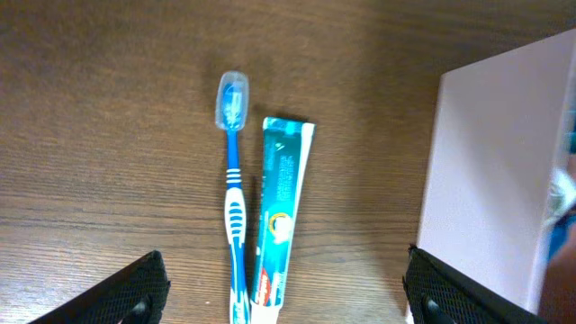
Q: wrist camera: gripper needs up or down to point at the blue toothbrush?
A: up
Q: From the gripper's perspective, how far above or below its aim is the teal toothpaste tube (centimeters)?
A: 0.3 up
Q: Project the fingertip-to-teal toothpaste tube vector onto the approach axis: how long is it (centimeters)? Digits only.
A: 11.3
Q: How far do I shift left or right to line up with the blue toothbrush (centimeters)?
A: 3.3 to the left
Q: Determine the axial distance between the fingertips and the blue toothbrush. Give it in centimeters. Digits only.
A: 10.8
